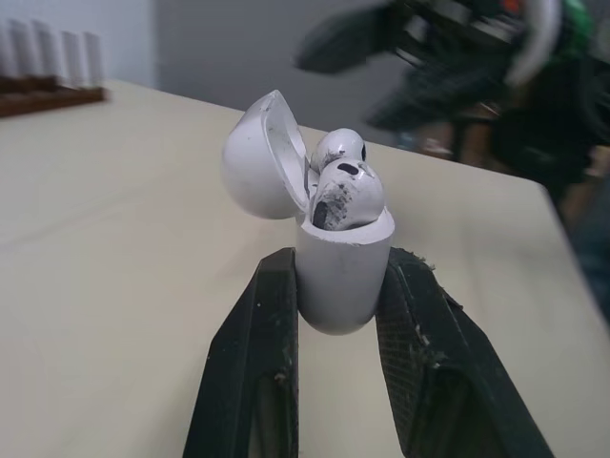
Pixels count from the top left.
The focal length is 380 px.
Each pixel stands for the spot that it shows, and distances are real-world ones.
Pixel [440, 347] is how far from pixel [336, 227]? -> 2.7 cm
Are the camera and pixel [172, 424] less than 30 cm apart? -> Yes
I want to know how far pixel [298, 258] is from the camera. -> 7.7 cm
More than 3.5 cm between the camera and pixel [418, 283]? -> Yes
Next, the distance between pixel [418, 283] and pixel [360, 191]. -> 2.2 cm
